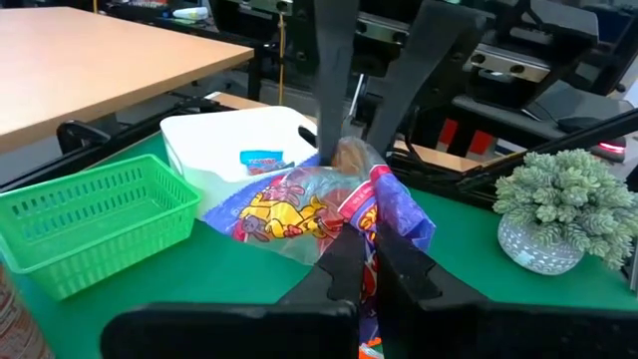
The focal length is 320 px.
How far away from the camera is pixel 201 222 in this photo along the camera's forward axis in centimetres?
38.0

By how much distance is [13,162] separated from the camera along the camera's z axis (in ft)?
1.41

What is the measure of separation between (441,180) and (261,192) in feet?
1.44

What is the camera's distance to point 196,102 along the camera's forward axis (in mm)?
621

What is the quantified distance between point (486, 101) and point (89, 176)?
376 millimetres

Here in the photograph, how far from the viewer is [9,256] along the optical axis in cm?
24.6

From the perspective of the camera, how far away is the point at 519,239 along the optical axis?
0.38 m

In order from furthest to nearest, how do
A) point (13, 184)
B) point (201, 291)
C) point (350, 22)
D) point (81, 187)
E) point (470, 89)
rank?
point (13, 184) → point (81, 187) → point (201, 291) → point (470, 89) → point (350, 22)

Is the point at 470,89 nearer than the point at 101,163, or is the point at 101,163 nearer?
the point at 470,89

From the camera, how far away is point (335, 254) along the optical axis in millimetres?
78

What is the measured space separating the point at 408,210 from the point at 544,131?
73.7 centimetres

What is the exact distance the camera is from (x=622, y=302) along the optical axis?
377mm

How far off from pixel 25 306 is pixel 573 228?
1.536ft

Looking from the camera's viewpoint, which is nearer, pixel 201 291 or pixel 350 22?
pixel 350 22

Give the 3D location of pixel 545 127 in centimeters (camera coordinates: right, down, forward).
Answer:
(48.1, -11.9, 68.7)

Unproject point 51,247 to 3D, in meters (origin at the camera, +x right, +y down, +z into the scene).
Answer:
(-0.269, 0.065, 0.318)

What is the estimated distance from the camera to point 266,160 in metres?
0.49

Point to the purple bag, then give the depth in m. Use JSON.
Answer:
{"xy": [371, 221], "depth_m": 0.101}
